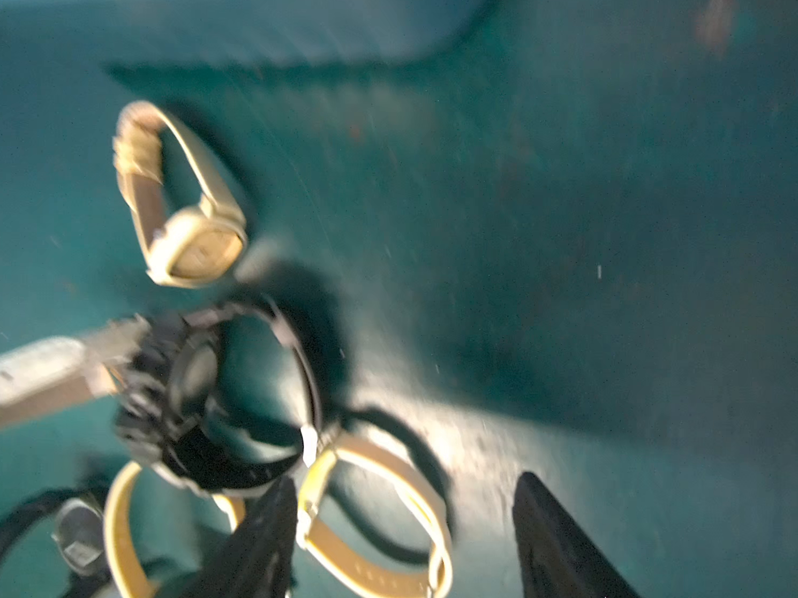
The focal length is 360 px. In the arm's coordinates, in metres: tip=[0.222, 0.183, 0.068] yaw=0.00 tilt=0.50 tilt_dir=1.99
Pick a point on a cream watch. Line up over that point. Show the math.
Cream watch: pixel (191, 244)
Spot straight below the gripper: (427, 426)
Error right in the image: about -0.092 m
Error up in the image: about 0.071 m
Image right, in the arm's axes = (cos(yaw), sin(yaw)) = (cos(0.00), sin(0.00)) = (1.000, 0.000)
Image up, in the arm's axes = (-sin(yaw), cos(yaw)) = (0.000, 1.000)
Move = error right * image right + error up * image up = -0.092 * (1.000, 0.000) + 0.071 * (0.000, 1.000) = (-0.092, 0.071) m
Target = tip + move = (0.222, 0.183) + (-0.092, 0.071) = (0.130, 0.254) m
Length of the move = sqrt((-0.092)^2 + 0.071^2) = 0.116 m
Already lined up (within 0.02 m)? 0.116 >= 0.02, so no
